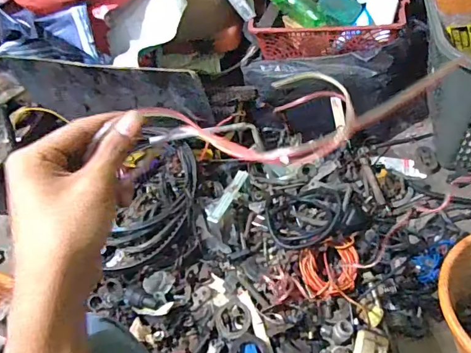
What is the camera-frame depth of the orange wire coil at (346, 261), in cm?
81.1
